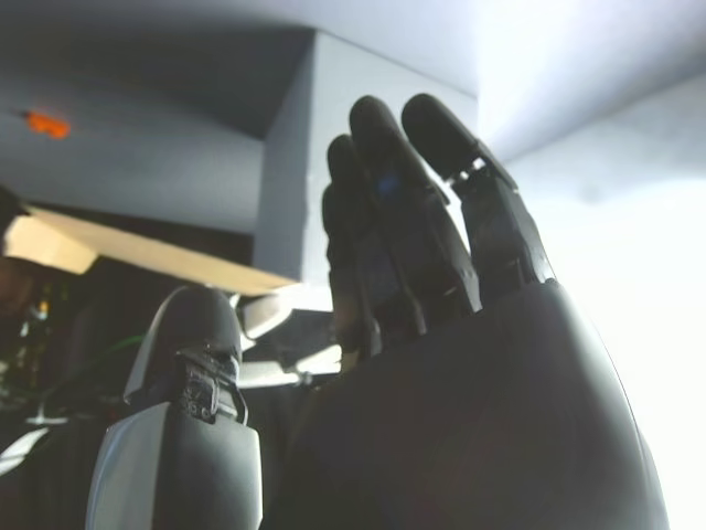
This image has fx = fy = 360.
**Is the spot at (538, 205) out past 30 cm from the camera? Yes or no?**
yes

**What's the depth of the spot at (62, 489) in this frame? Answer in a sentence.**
The spot at (62, 489) appears at a camera distance of 79.0 cm.

